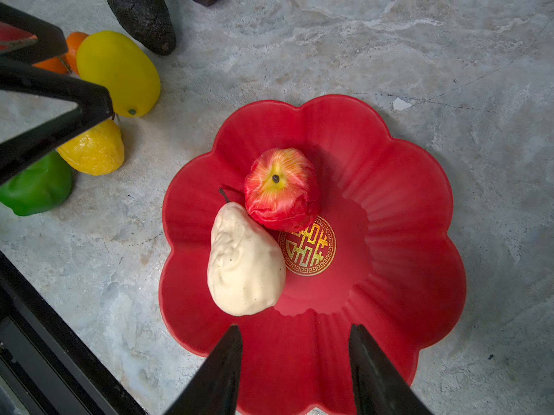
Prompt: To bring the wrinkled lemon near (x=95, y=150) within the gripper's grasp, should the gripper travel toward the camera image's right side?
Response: no

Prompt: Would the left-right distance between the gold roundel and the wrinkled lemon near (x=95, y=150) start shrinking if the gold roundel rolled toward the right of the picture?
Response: no

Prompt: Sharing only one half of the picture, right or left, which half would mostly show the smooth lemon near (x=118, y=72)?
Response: left

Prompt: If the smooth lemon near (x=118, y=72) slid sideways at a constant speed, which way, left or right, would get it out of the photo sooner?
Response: left

